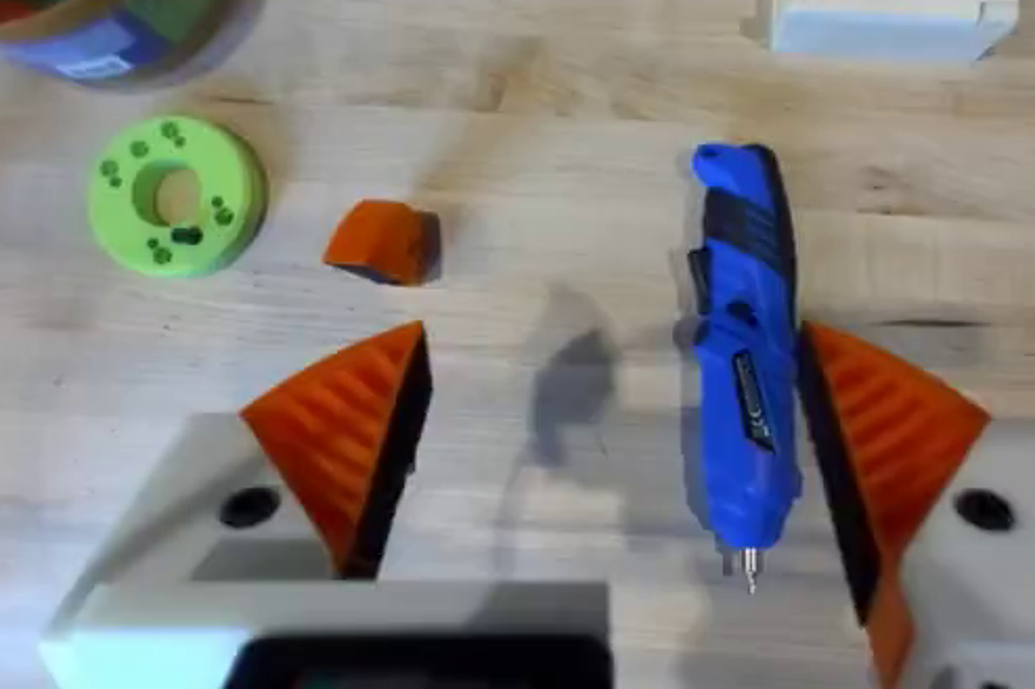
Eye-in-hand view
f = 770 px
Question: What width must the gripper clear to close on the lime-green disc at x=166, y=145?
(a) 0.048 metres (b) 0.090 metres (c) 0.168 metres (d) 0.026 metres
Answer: (b) 0.090 metres

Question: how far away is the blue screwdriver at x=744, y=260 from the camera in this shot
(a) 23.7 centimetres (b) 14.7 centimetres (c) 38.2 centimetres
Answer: (c) 38.2 centimetres

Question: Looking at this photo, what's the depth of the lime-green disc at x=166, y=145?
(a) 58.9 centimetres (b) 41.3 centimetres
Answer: (b) 41.3 centimetres

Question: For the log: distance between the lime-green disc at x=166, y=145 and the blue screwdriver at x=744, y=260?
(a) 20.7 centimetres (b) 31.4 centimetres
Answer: (b) 31.4 centimetres

